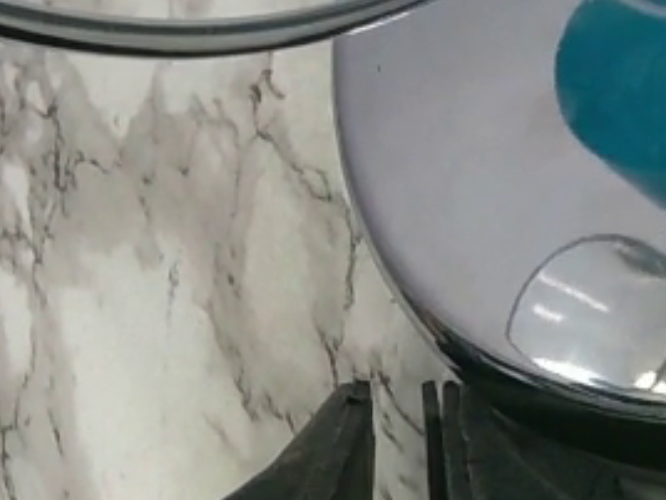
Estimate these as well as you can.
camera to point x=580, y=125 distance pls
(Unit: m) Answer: About 0.122 meters from the camera.
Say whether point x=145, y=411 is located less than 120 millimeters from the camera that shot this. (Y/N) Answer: N
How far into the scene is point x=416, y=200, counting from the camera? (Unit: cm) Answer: Roughly 13.8 centimeters.
